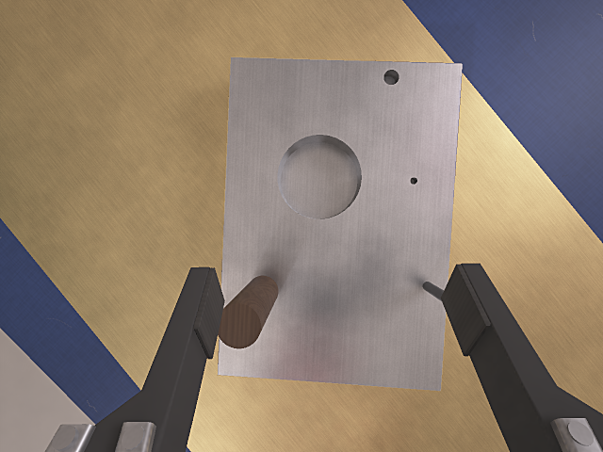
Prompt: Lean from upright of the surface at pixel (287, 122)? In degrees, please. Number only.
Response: 90

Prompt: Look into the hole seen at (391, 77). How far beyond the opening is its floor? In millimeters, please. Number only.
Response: 9

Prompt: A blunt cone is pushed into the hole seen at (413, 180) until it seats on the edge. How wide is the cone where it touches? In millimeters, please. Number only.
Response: 4

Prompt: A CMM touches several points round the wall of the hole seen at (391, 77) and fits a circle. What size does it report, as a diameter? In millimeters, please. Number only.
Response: 9

